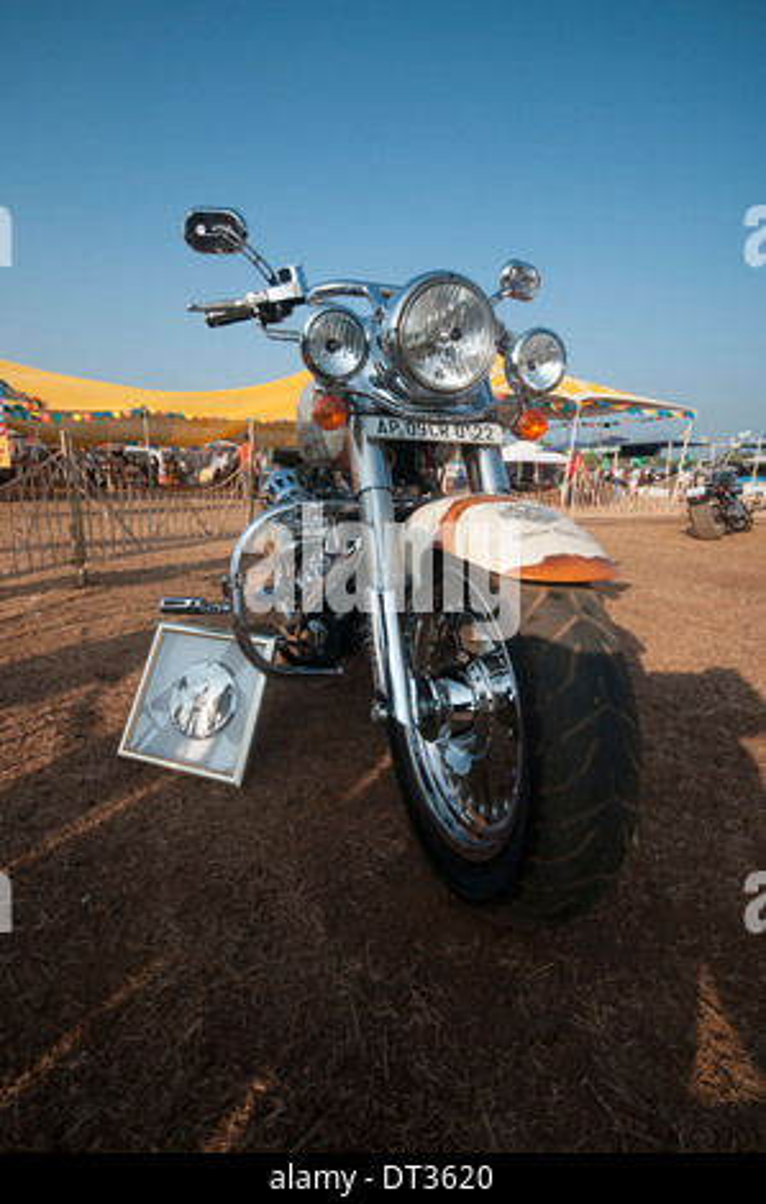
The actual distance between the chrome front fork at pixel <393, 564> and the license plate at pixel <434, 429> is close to 0.29 metres.
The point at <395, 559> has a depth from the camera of 1.22 metres.
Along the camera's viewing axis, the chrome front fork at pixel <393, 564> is 1.21 metres out.
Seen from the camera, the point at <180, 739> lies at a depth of 1.55 metres.
